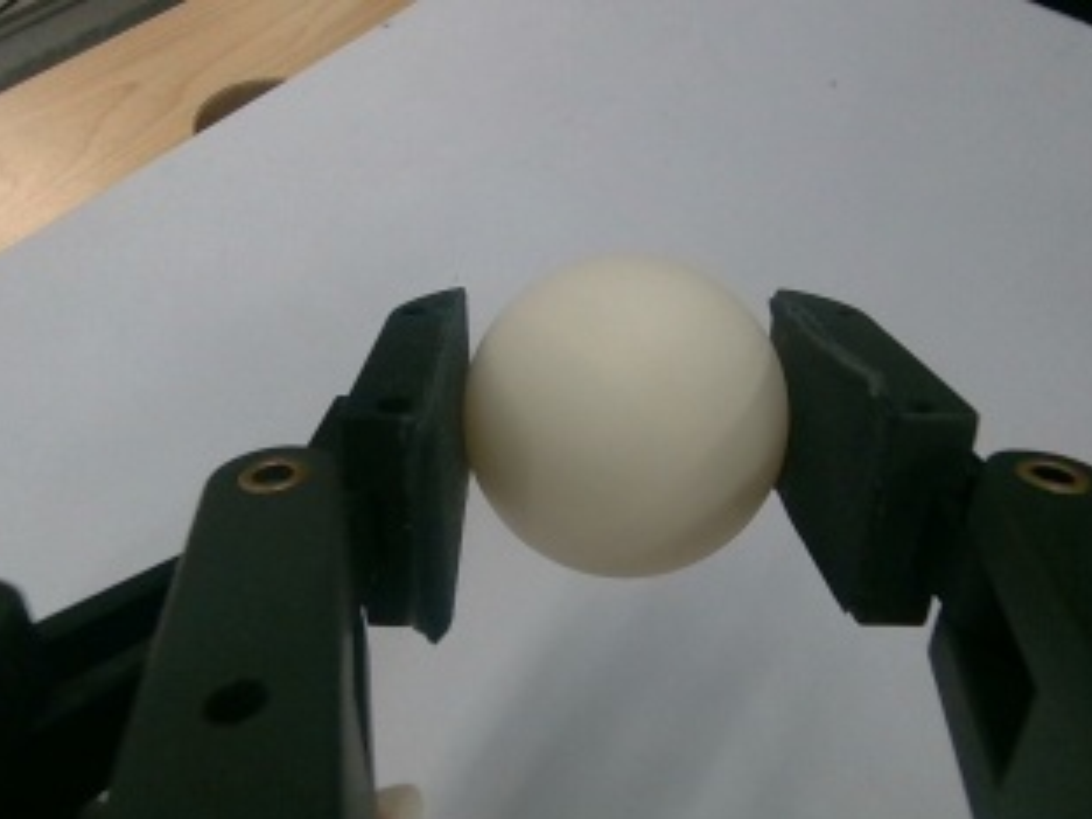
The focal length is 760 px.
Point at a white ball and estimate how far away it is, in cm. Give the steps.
Pixel: (624, 418)
Endpoints: (467, 418), (785, 418)
Apparent span = 785 - 467 = 318 px
Physical span ~ 4.3 cm
Depth = focal length * physical span / apparent span = 760 * 4.3 / 318 = 10.3 cm
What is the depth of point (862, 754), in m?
0.159
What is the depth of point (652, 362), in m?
0.096
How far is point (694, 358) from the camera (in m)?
0.097
